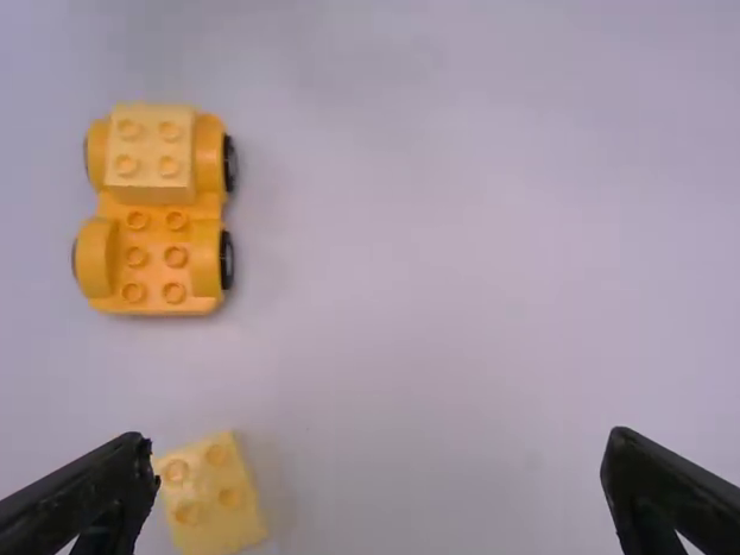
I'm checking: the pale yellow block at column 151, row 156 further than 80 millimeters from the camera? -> yes
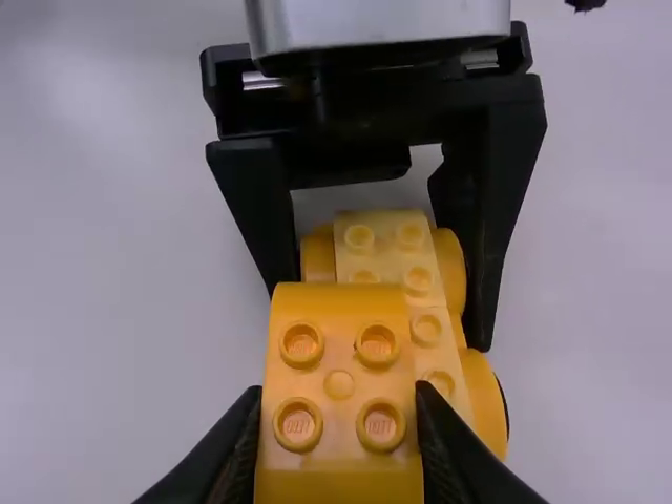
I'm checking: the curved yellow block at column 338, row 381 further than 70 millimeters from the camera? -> yes
